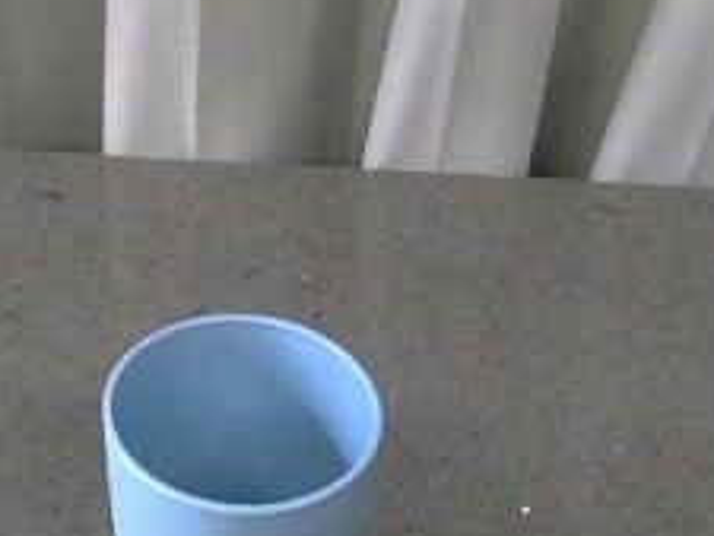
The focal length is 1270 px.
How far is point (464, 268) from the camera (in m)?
0.587
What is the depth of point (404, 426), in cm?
49.8
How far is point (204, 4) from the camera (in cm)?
61.1
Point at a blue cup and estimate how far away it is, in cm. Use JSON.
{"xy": [239, 420], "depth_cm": 40.2}
